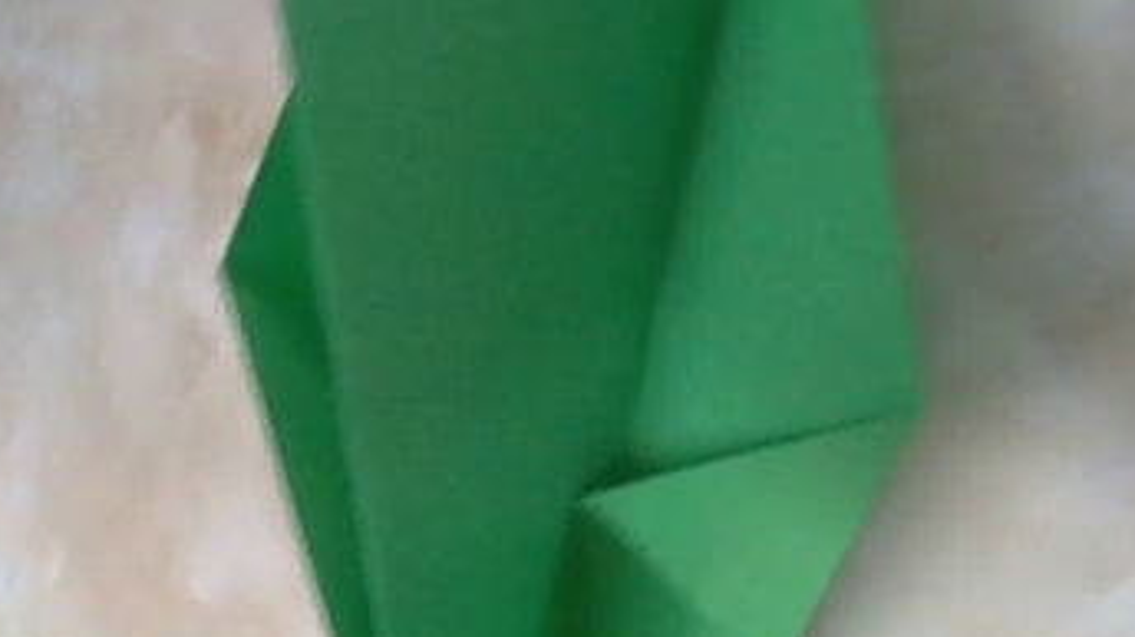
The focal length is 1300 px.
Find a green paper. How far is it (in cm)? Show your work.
Location: (569, 252)
Opposite edges: (271, 426), (911, 356)
Apparent size = √((911 − 271)² + (426 − 356)²) = 644 px
Physical size ≈ 7.3 cm
Depth = focal length × physical size / apparent size = 1300 × 7.3 / 644 = 14.7 cm
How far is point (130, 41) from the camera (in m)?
0.24
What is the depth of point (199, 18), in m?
0.23
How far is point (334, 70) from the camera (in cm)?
13.2
